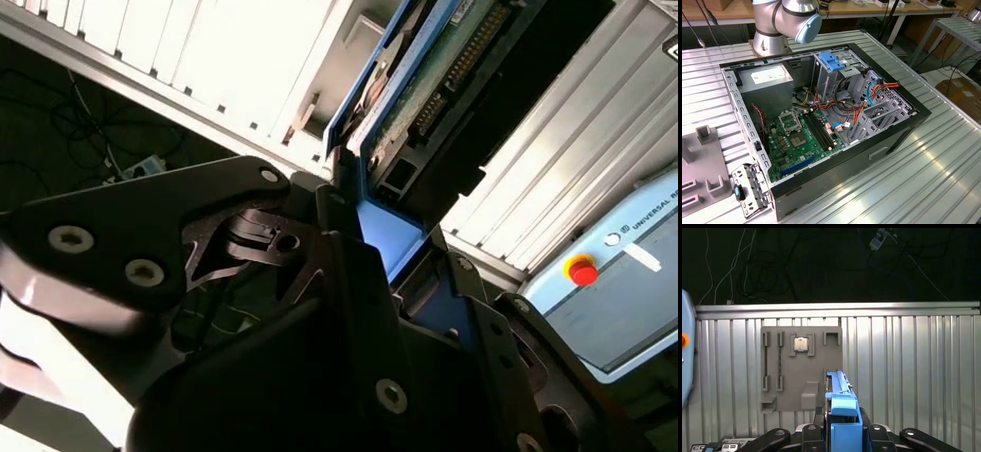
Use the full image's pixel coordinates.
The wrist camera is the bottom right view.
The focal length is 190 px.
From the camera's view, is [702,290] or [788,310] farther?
[702,290]

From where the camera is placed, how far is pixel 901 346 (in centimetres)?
48.4

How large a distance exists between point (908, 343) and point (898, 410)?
0.178 metres

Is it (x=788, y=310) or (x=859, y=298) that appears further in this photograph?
(x=859, y=298)

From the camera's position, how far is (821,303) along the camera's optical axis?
476 millimetres

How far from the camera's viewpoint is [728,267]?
1.270 meters

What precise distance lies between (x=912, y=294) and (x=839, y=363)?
109.2cm

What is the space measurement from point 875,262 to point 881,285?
0.173 meters

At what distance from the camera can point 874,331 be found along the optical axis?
18.95 inches

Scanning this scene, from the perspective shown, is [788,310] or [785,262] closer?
[788,310]

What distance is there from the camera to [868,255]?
1.298 m

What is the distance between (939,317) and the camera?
487mm

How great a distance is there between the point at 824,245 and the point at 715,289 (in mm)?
815

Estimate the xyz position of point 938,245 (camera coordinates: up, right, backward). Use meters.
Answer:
(0.702, 0.770, -1.314)

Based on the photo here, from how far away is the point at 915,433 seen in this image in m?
0.103

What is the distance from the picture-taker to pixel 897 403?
0.485m

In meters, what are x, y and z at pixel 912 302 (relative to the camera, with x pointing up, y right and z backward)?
(0.104, 0.212, -0.482)
